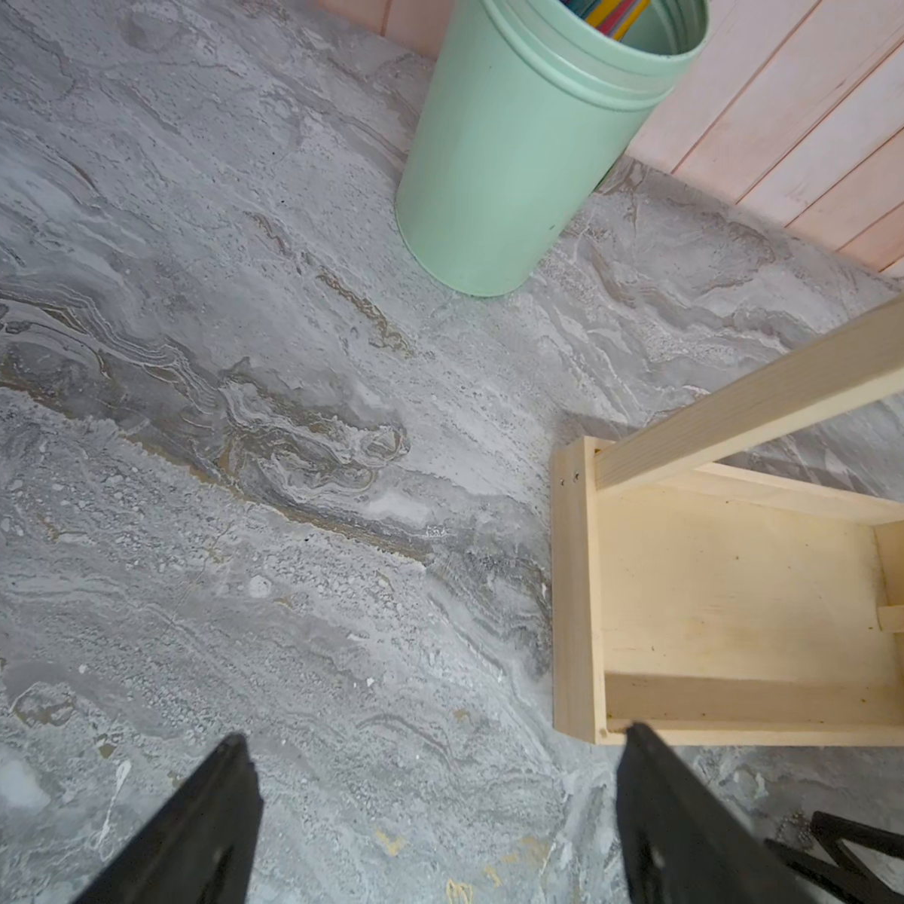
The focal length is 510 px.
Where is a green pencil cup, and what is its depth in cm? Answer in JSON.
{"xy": [542, 102], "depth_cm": 20.9}
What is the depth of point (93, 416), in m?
0.241
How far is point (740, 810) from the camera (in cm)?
29.8
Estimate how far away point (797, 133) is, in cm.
42.0
